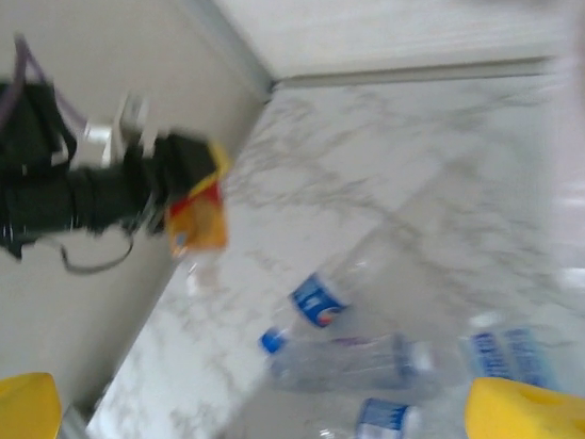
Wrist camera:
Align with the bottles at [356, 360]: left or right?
right
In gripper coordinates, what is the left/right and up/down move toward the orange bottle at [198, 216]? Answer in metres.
0.063 left, 0.080 down
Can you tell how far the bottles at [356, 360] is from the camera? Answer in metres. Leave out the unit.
0.429
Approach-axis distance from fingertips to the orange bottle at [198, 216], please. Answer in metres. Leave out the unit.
0.305
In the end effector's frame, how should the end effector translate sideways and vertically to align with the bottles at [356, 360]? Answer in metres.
0.096 right, 0.224 down
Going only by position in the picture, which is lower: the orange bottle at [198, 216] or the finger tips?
the finger tips
